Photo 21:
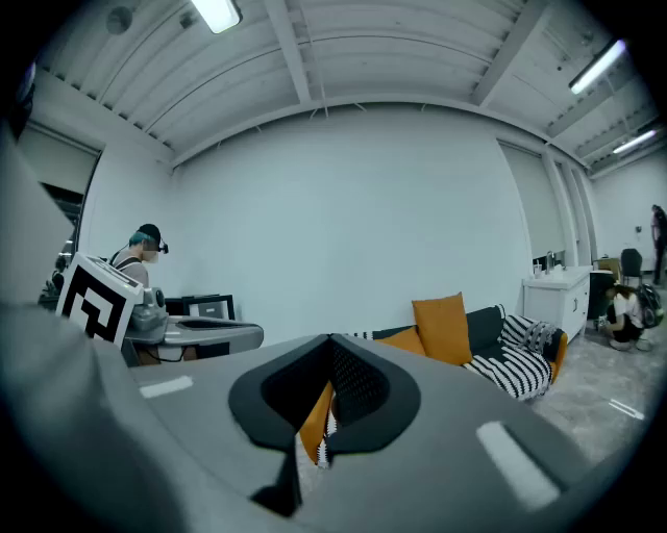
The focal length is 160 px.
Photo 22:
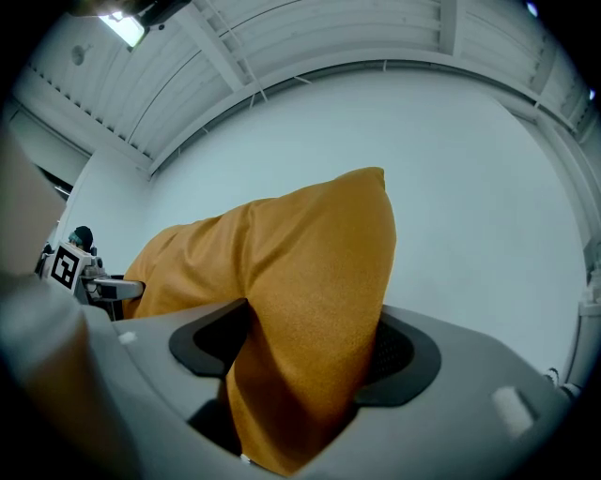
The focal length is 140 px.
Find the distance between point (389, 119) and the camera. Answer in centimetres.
Point (389, 119) sits about 46.2 cm away.
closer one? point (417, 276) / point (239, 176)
Point (417, 276) is nearer the lens.
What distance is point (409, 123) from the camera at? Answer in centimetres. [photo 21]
116.6 cm from the camera.
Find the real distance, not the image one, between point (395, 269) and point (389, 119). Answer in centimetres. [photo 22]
Somewhere around 63.8 cm.
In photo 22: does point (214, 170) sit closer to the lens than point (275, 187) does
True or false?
False
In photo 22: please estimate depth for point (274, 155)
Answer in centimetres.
It's roughly 61.3 cm from the lens.
